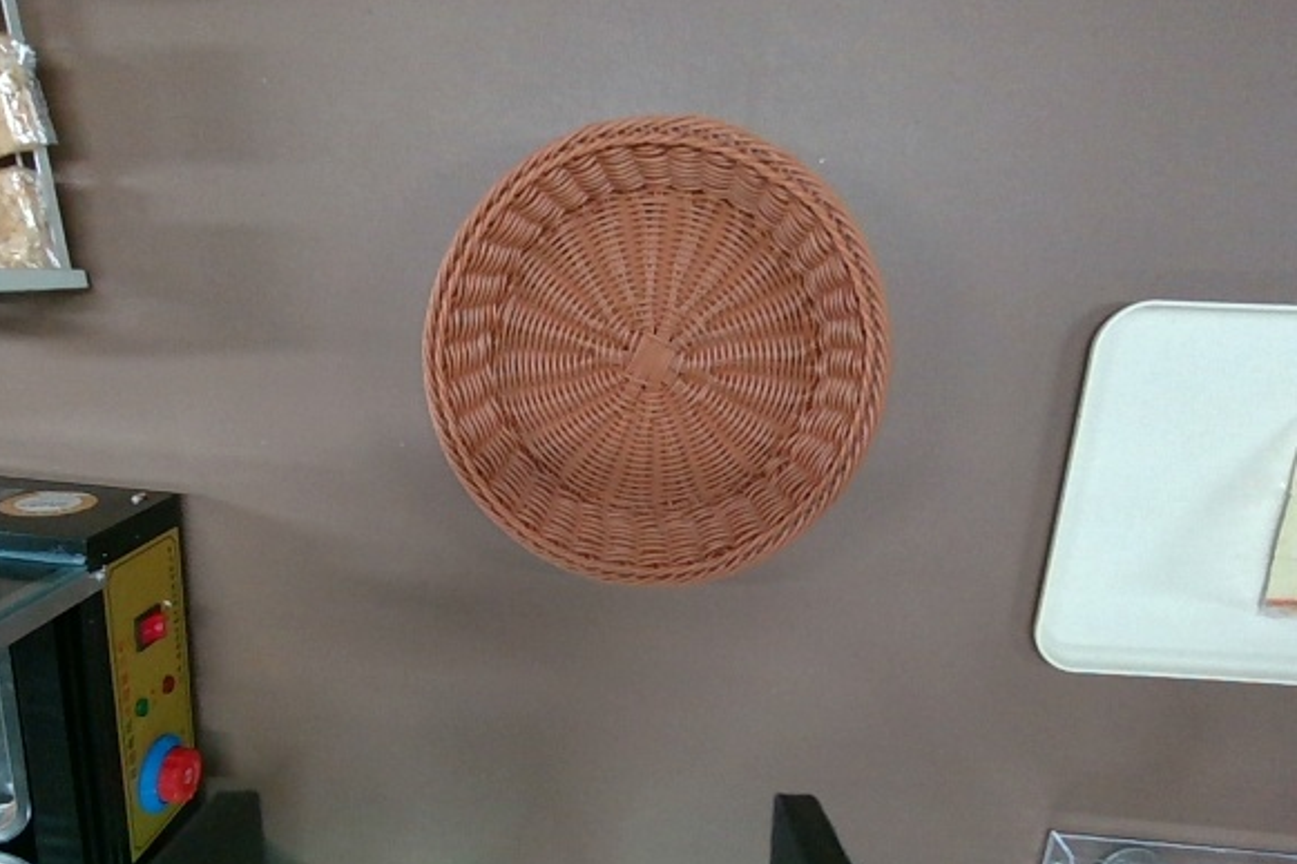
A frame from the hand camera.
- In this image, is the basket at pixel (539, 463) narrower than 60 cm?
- Yes.
